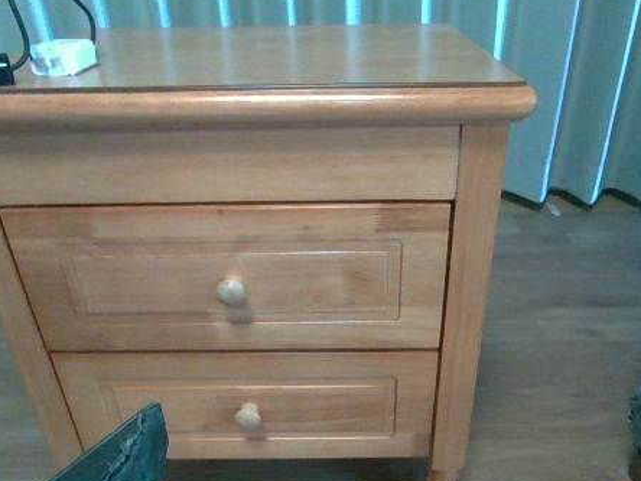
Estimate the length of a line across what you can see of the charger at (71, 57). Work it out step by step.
Real size ≈ 5.0 cm
Opposite edges: (32, 59), (95, 56)
Size in the image = √((95 − 32)² + (59 − 56)²) = 63 px
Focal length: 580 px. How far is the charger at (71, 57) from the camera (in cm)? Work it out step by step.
Distance from the camera = focal length × real size ÷ size in the image = 580 × 5.0 ÷ 63 = 46.0 cm
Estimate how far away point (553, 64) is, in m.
1.261
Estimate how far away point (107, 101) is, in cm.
41.4
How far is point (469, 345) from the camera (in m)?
0.538
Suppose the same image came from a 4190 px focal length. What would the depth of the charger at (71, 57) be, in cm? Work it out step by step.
Distance from the camera = focal length × real size ÷ size in the image = 4190 × 5.0 ÷ 63 = 332.5 cm
